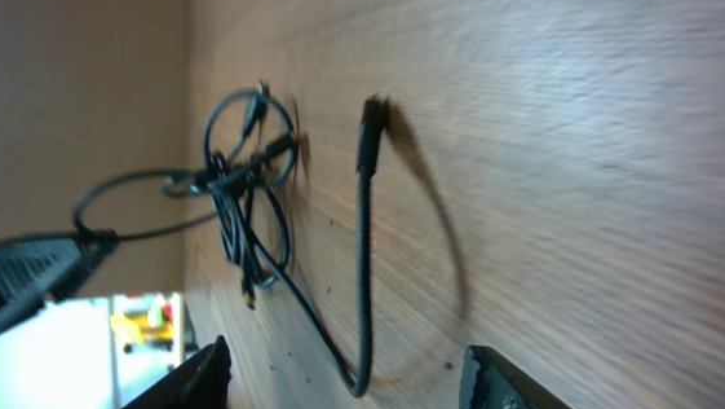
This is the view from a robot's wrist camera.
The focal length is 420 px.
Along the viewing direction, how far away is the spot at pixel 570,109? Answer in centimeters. 11.9 centimeters
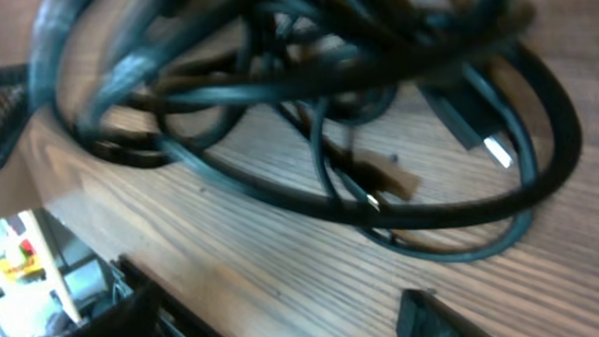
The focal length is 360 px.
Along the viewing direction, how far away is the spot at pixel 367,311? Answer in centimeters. 21.4 centimeters
